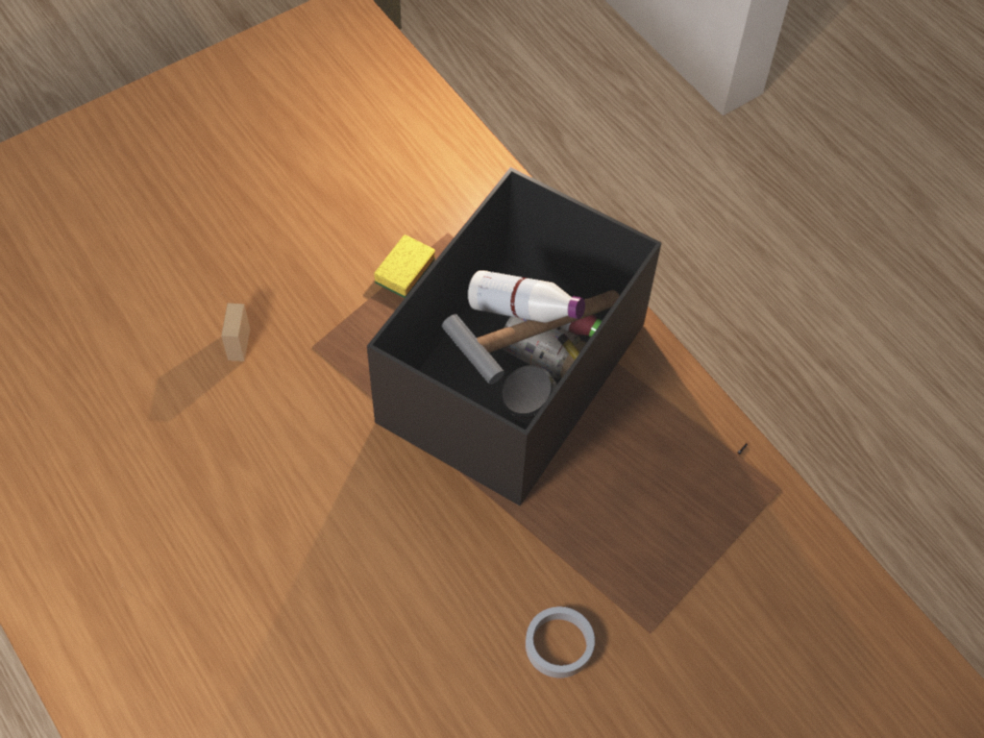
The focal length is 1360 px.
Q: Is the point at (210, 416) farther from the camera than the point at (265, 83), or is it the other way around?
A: point at (265, 83)
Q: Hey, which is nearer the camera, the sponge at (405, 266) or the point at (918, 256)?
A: sponge at (405, 266)
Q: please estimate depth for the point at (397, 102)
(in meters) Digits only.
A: 2.41
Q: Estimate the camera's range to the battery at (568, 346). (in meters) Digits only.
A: 2.04
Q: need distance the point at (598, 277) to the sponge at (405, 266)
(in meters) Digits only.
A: 0.31
